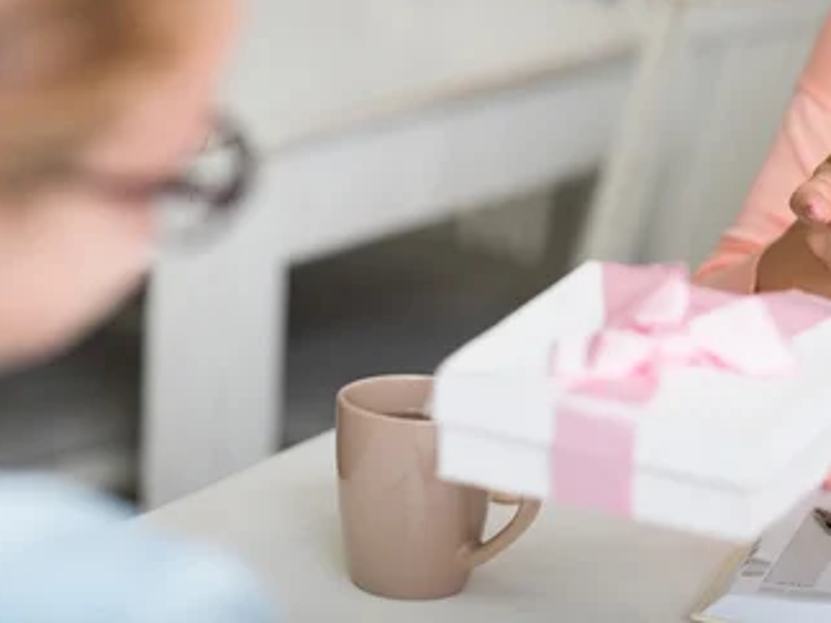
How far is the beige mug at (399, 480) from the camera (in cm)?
115.3
